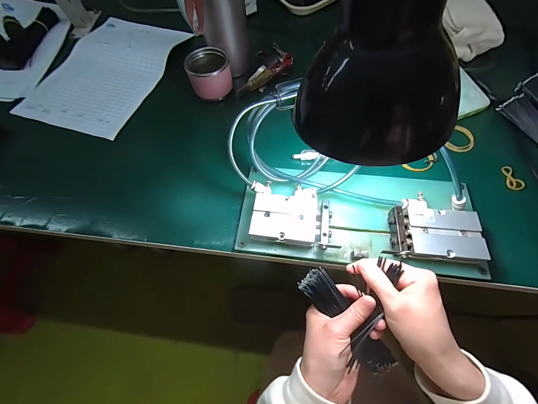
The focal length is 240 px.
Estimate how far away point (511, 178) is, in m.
0.312
